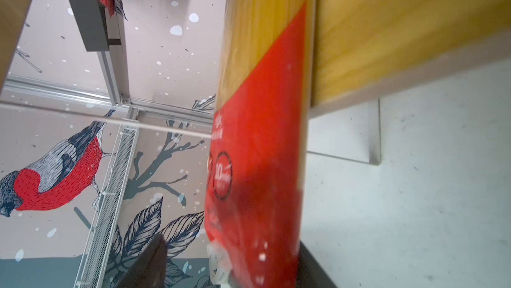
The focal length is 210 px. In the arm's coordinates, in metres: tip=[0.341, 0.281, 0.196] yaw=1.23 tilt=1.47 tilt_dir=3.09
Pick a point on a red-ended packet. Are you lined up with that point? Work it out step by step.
Red-ended packet: at (259, 129)
Going straight down, the gripper lands at: (492, 273)
Error right in the picture ≈ 0.044 m (measured in the arm's xy plane; from this camera angle, the point appears left of the landing spot)
Error up in the picture ≈ 0.026 m
Picture right, in the arm's axes = (cos(yaw), sin(yaw)) = (cos(1.23), sin(1.23)) = (0.334, 0.942)
Picture up, in the arm's axes = (-sin(yaw), cos(yaw)) = (-0.942, 0.334)
Move = error right * picture right + error up * picture up = 0.044 * (0.334, 0.942) + 0.026 * (-0.942, 0.334) = (-0.010, 0.050) m
Target = tip + move = (0.341, 0.281) + (-0.010, 0.050) = (0.331, 0.331) m
Distance to move = sqrt((-0.010)^2 + 0.050^2) = 0.051 m
Lined up (within 0.02 m)? 0.051 >= 0.02, so no
